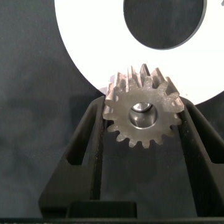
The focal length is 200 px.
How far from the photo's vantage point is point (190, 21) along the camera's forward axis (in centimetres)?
12.8

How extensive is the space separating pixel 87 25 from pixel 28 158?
0.422 feet

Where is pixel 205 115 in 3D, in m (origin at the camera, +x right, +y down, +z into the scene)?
(0.071, 0.003, 0.150)

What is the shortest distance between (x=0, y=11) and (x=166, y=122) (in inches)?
5.26

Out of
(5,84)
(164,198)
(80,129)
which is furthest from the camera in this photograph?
(164,198)

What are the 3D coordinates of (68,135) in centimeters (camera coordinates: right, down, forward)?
(-3.6, 2.0, 17.3)

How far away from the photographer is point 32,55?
15.0 cm

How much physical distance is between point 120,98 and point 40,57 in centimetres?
8.3

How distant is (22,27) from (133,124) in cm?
10.6

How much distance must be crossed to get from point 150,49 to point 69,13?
0.186ft

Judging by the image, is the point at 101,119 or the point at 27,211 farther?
the point at 27,211

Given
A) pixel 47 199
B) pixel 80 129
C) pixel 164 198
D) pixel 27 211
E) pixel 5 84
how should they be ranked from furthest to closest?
pixel 27 211 → pixel 164 198 → pixel 5 84 → pixel 80 129 → pixel 47 199

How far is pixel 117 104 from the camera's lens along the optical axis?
10.0 centimetres

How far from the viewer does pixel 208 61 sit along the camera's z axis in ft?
0.43

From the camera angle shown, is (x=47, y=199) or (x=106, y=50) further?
(x=106, y=50)

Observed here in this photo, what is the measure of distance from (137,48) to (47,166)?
0.434 ft

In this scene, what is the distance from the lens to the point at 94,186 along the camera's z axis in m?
0.07

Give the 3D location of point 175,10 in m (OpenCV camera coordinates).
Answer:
(0.040, -0.064, 0.126)

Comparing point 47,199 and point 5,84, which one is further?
point 5,84

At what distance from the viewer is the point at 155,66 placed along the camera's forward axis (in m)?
0.14

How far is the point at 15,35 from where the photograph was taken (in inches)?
5.75

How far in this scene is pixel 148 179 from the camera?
0.18m

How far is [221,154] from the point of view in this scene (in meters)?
0.08
